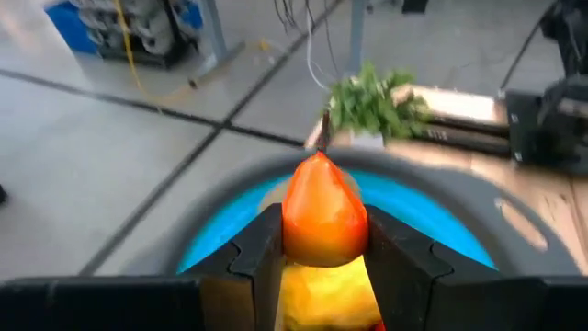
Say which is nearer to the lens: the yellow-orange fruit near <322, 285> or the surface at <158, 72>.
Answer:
the yellow-orange fruit near <322, 285>
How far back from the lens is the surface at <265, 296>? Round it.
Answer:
7 centimeters
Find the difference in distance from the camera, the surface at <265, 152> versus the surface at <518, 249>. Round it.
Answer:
168 centimeters
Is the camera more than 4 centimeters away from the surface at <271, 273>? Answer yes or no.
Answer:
yes
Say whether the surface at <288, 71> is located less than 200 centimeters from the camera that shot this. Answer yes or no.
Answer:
no
